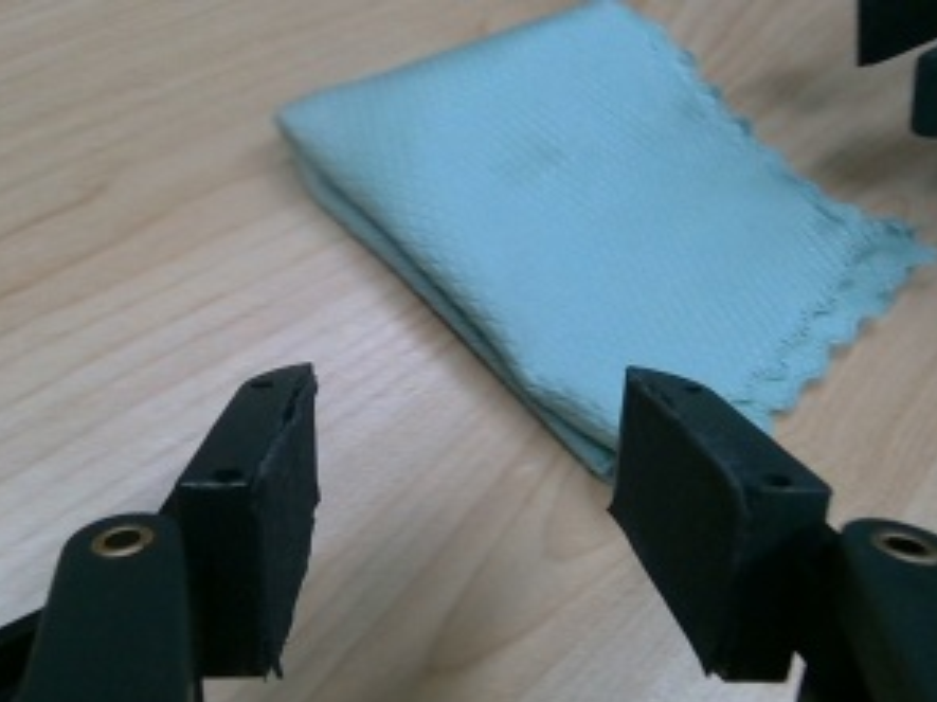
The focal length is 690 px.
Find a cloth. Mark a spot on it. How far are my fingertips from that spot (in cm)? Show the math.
Where the fingertips would meet: at (459, 427), depth ≈ 11.4 cm
Cloth: at (614, 192), depth ≈ 18.5 cm
Ahead = object depth - fingertip depth = 18.5 - 11.4 = 7.1 cm
Right of the fingertips ≈ 4.8 cm
Down from the fingertips ≈ -5.9 cm
Straight-line distance = √(ahead² + right² + down²) = √(7.1² + 4.8² + (-5.9)²) = 10.4 cm
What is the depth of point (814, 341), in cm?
16.9
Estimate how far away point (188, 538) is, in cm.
7.1
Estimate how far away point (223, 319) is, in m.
0.15
